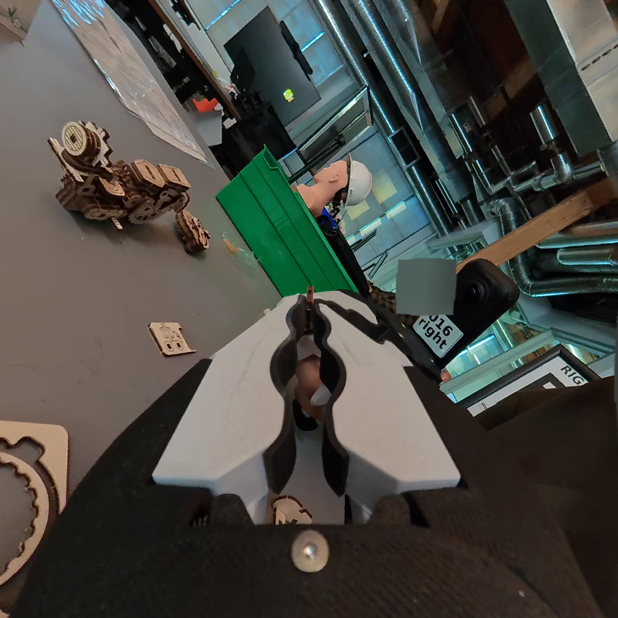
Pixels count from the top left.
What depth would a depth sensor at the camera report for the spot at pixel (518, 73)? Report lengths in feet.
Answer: Approx. 10.7 feet
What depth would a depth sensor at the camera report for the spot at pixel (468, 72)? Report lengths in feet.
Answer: Approx. 13.3 feet
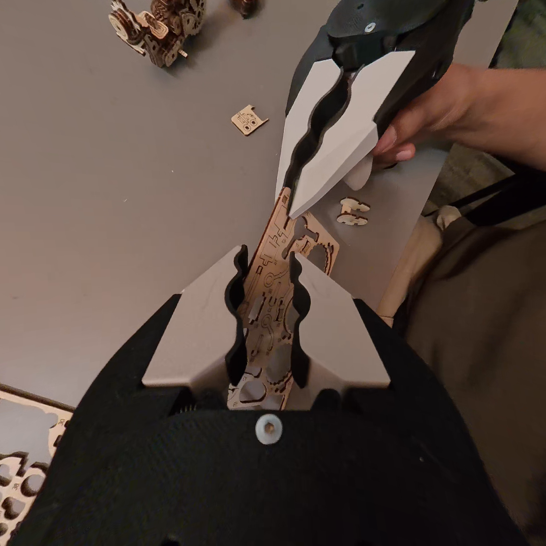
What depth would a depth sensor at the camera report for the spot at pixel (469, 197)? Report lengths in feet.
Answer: Approx. 2.7 feet
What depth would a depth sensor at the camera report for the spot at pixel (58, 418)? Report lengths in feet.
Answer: Approx. 0.5 feet
